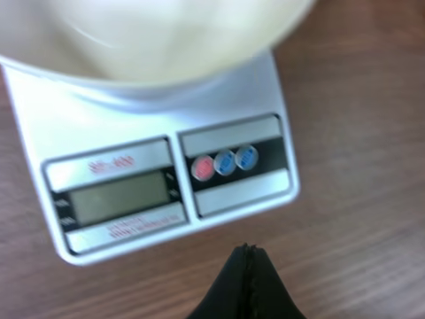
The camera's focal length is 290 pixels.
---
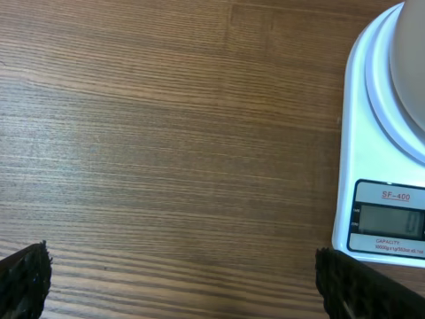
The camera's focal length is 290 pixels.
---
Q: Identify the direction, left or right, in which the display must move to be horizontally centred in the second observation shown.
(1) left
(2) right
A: 1
